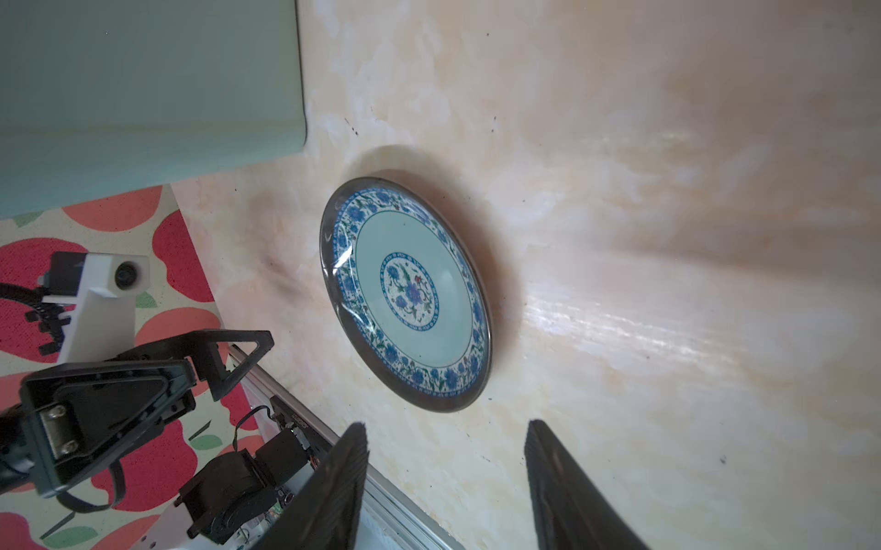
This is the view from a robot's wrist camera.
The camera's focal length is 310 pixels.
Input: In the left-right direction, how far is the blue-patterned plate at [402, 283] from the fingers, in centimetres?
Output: Approximately 3 cm to the left.
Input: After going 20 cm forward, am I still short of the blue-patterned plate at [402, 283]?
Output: No.
